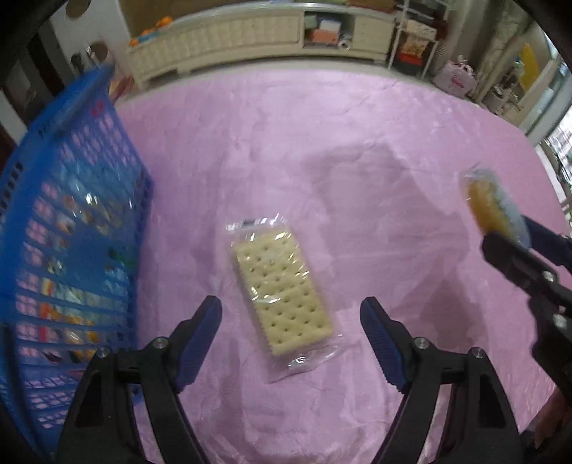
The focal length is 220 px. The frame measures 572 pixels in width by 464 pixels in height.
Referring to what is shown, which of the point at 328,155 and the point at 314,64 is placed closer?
the point at 328,155

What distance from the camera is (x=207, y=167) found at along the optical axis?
0.165 meters

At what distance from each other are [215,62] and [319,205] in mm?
1407

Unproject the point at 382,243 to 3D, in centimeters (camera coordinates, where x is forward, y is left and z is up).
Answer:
(14.1, -6.4, -0.3)

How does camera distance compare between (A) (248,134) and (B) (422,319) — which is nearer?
(B) (422,319)

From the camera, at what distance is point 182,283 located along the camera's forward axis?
0.429 feet

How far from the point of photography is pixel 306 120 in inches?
7.29

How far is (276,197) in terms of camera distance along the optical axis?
0.505ft

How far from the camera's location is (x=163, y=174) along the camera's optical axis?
0.164 metres

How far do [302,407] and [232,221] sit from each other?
0.130 meters

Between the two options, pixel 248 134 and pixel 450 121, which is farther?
pixel 450 121

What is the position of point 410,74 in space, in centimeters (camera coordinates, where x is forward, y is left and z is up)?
(97.5, -81.0, 110.9)

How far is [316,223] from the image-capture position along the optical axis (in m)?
0.146

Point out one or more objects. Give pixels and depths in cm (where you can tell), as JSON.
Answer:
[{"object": "cracker packet", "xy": [281, 295]}, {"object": "pink quilted bedspread", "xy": [357, 142], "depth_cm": 17.6}]

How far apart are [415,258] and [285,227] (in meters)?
0.095

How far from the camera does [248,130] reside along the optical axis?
0.592 ft

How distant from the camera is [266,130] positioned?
18.0 cm

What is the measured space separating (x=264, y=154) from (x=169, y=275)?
119 millimetres
